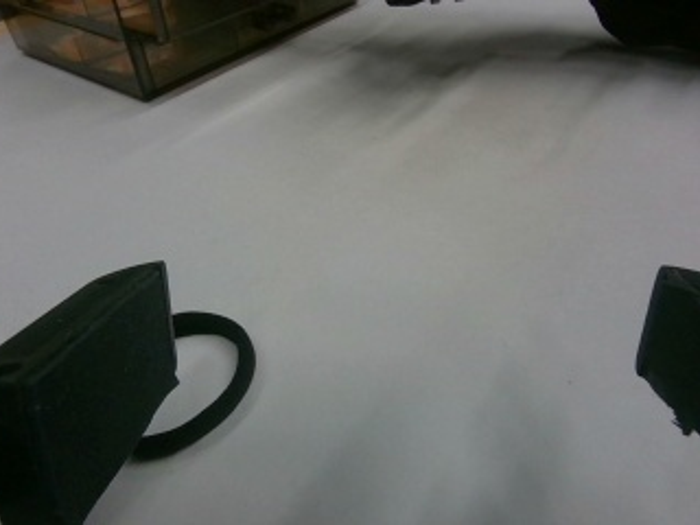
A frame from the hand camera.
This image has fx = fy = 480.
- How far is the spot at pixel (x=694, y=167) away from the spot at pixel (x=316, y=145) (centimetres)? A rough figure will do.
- 20 cm.
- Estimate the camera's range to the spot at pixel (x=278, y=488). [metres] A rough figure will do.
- 0.13 m.
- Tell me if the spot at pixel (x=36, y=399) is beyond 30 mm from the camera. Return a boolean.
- True
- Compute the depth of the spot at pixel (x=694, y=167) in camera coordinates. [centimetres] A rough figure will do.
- 24 cm.
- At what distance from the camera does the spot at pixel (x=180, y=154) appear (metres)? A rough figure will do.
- 0.25 m.
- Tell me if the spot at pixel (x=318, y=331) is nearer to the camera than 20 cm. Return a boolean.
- True
